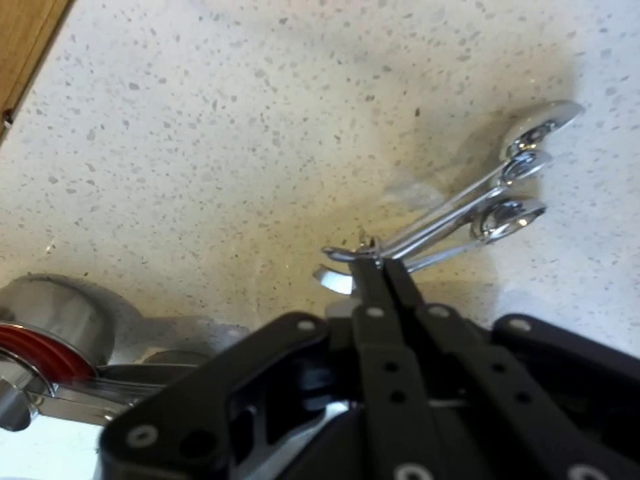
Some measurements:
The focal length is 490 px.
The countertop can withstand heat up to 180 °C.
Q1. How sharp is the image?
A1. Somewhat soft and slightly blurry.

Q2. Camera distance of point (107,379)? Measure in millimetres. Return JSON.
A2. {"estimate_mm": 280}

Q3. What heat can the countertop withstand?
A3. Up to 180 °C.

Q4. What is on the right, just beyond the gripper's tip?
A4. It is a set of shiny metal measuring spoons.

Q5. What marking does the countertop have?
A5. It is pale with small grey speckles scattered across it.

